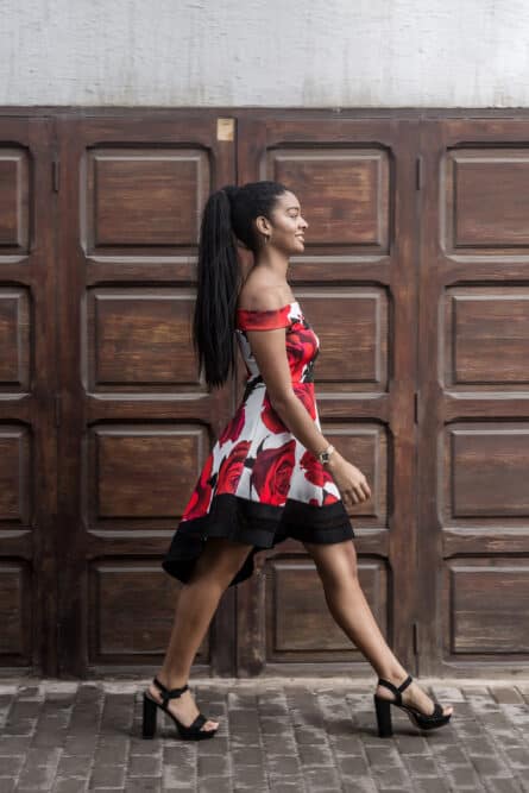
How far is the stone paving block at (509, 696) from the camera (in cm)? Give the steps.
Edges: (490, 694), (524, 695)
Physical size: about 14.4 cm
Size in the image = sqrt((524 - 490)^2 + (695 - 694)^2) = 34 px
Focal length: about 1370 px
Distance = focal length * physical size / size in the image = 1370 * 14.4 / 34 = 580.2 cm
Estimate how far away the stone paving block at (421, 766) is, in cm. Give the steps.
Edges: (400, 766), (441, 766)
Physical size: about 14.5 cm
Size in the image = 441 - 400 = 41 px
Distance = focal length * physical size / size in the image = 1370 * 14.5 / 41 = 484.5 cm
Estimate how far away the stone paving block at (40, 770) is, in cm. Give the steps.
Edges: (37, 749), (37, 792)
Physical size: about 15.0 cm
Size in the image = 792 - 749 = 43 px
Distance = focal length * physical size / size in the image = 1370 * 15.0 / 43 = 477.9 cm
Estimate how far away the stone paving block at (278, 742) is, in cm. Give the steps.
Edges: (259, 744), (296, 744)
Physical size: about 13.8 cm
Size in the image = 296 - 259 = 37 px
Distance = focal length * physical size / size in the image = 1370 * 13.8 / 37 = 511.0 cm
